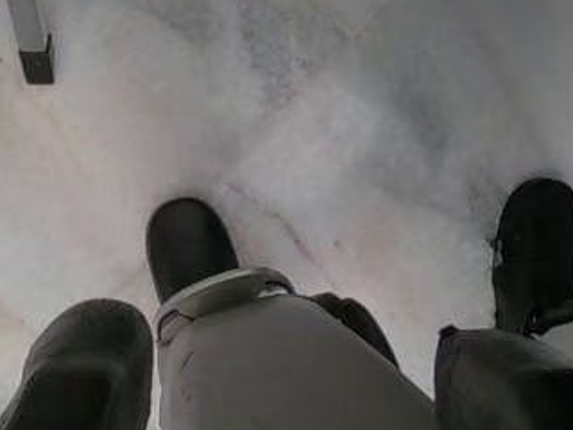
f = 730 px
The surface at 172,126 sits 24.0 inches from the camera.
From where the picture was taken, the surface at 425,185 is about 25.5 inches away.
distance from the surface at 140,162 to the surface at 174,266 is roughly 3.8 inches
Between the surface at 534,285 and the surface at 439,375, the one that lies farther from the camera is the surface at 534,285.
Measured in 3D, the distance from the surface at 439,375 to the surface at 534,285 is 20.8 inches.
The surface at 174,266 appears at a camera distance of 22.5 inches.
